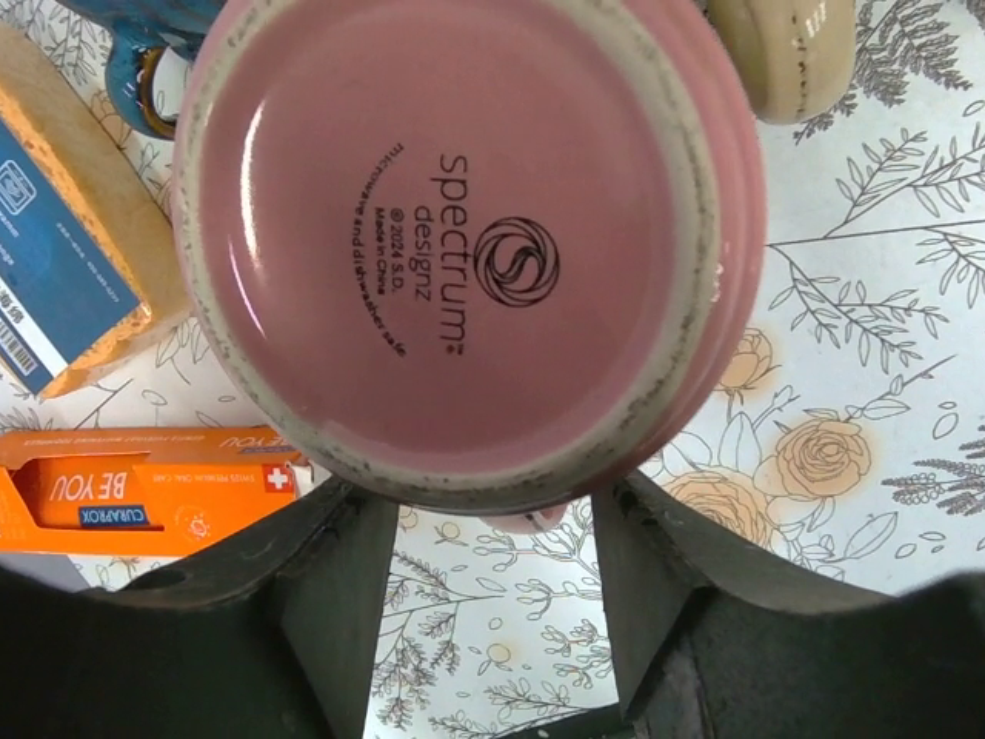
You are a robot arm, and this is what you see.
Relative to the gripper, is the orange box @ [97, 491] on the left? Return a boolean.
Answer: True
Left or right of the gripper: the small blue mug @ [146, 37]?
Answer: left
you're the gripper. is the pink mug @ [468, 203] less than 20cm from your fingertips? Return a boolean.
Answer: True
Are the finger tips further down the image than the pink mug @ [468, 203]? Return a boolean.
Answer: True
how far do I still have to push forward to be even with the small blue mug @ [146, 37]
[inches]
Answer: 3.5
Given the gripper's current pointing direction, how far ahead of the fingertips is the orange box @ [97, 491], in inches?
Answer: 1.6
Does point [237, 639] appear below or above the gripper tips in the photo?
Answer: Below
